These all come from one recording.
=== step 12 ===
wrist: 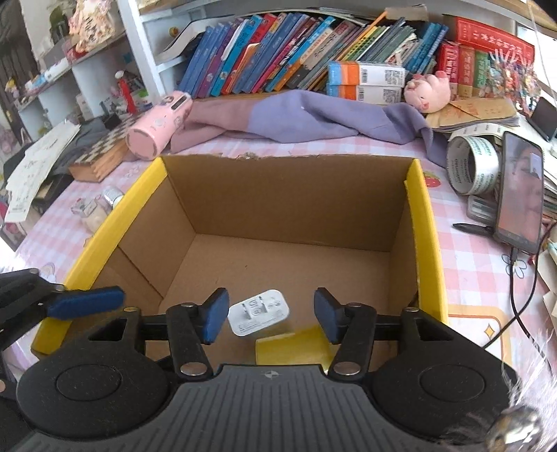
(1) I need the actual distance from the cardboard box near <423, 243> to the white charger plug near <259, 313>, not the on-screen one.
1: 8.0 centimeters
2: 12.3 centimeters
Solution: 2
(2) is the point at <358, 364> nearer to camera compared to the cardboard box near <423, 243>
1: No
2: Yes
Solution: 2
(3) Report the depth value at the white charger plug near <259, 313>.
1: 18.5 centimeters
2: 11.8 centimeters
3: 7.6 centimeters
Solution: 1
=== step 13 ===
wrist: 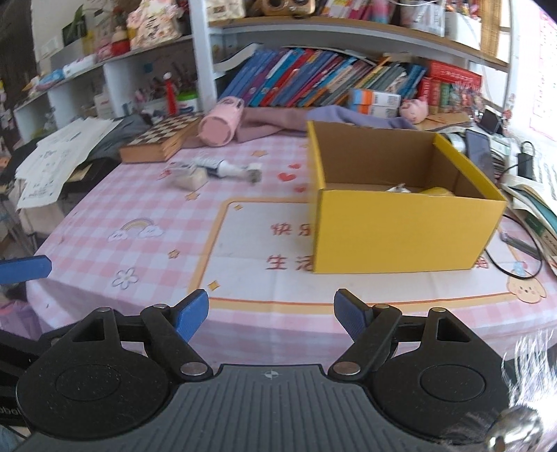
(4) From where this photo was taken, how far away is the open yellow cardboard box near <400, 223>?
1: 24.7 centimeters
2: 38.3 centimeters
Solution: 1
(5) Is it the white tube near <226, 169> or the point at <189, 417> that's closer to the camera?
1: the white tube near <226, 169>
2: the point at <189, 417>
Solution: 2
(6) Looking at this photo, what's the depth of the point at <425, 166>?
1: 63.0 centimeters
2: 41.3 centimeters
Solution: 2
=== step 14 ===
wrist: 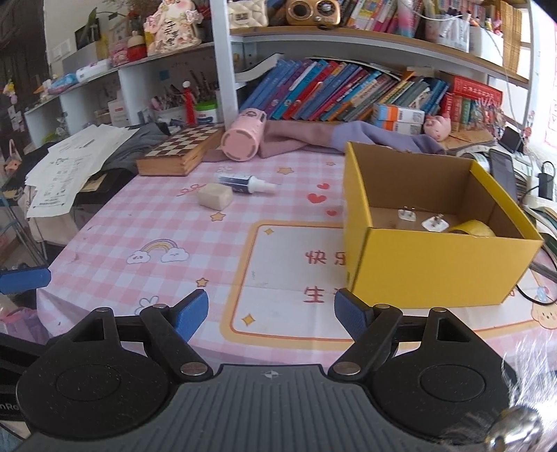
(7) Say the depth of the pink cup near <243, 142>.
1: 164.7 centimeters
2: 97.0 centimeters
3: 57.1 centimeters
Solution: 3
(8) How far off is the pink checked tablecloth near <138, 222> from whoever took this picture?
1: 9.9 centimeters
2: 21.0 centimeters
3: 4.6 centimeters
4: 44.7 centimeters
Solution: 4
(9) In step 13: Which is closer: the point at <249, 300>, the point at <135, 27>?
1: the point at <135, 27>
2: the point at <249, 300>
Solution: 2
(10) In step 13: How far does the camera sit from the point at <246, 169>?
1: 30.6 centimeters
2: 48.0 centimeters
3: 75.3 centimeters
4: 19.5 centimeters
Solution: 2
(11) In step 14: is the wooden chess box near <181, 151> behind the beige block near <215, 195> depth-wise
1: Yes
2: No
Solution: 1
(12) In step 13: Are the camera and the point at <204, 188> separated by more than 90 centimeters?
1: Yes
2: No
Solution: 2
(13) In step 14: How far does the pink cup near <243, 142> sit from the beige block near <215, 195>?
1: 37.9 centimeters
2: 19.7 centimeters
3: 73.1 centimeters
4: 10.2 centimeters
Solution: 2
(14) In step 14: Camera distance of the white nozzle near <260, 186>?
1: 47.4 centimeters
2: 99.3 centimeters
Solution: 1
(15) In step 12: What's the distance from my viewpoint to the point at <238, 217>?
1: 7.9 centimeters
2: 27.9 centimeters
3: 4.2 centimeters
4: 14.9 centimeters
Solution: 2
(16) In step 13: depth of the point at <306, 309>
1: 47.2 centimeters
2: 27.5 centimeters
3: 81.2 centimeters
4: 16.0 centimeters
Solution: 2
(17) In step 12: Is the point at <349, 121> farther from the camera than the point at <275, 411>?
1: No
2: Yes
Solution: 2
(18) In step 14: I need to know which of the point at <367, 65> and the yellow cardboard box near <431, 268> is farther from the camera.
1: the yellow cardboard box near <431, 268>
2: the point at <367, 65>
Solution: 2
